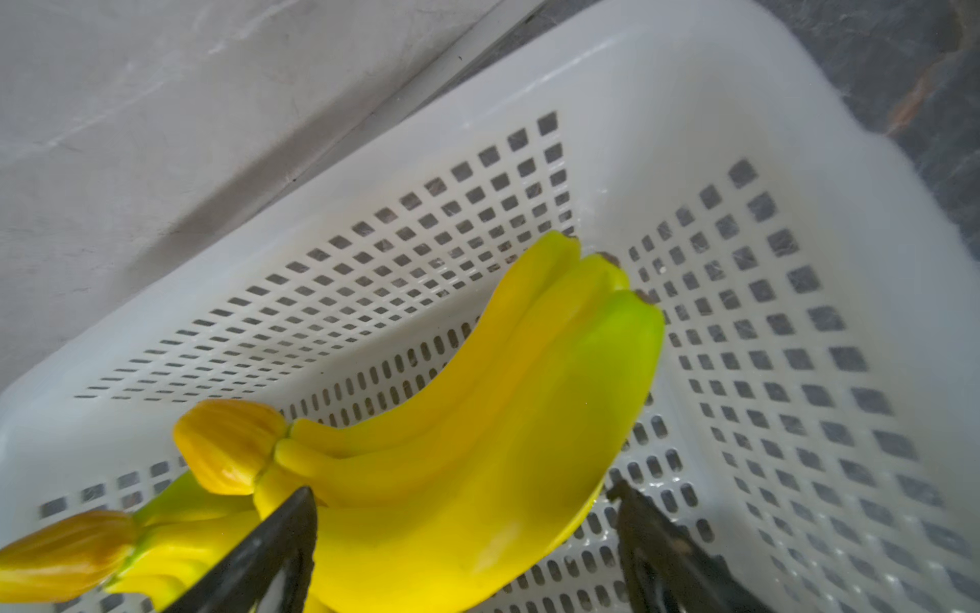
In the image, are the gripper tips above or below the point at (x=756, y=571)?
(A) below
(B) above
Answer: B
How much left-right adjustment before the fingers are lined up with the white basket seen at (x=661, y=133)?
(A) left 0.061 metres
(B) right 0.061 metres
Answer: B
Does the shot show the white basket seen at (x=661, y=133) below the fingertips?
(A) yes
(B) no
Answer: B
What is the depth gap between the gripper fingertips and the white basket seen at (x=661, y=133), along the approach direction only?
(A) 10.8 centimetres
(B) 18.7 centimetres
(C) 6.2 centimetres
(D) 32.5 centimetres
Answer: C
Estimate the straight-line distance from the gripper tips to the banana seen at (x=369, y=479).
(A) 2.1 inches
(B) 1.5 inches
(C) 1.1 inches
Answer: A
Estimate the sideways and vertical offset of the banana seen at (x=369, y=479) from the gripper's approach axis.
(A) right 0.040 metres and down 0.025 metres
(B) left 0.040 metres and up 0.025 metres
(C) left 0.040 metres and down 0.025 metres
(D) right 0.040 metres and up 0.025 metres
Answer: C
